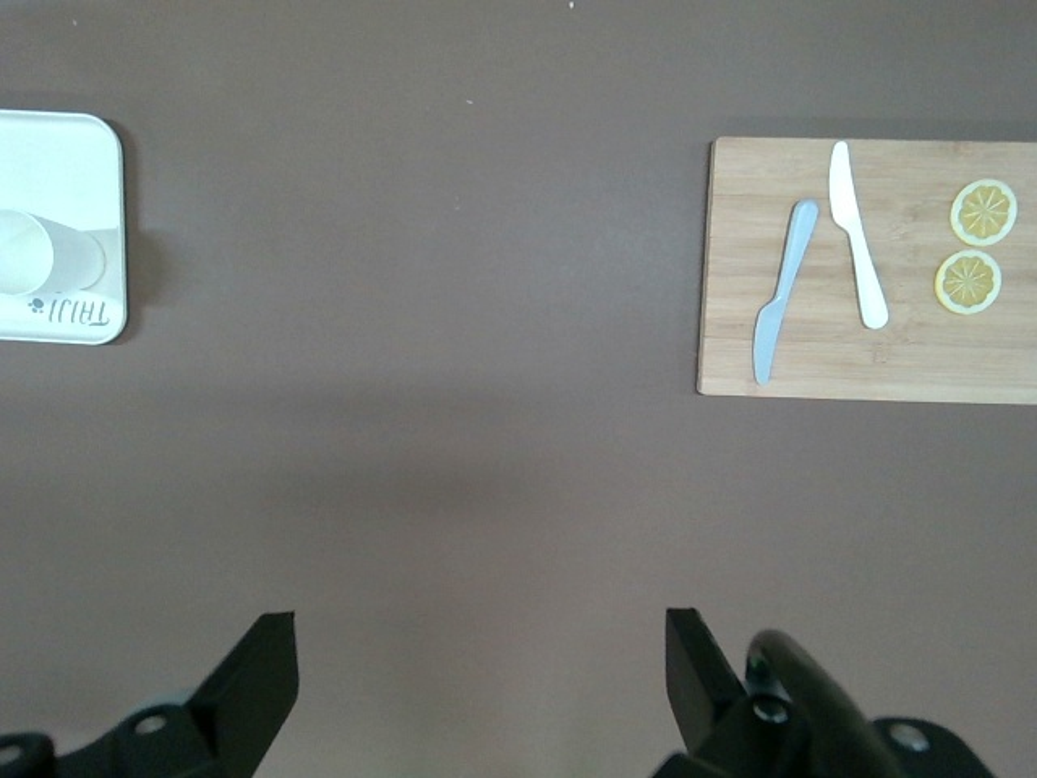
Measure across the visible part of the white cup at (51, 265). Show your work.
Actual size ≈ 6.6 cm
Edge pixels: (51, 222), (51, 292)
Size in pixels = 292 − 222 = 70 px
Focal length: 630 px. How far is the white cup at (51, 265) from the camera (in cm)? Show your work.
Distance from the camera = focal length × actual size / size in pixels = 630 × 6.6 / 70 = 59.4 cm
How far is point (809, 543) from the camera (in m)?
0.630
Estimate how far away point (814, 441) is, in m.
0.616
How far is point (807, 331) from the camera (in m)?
0.592
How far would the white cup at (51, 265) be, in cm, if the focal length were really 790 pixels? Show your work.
Distance from the camera = focal length × actual size / size in pixels = 790 × 6.6 / 70 = 74.5 cm
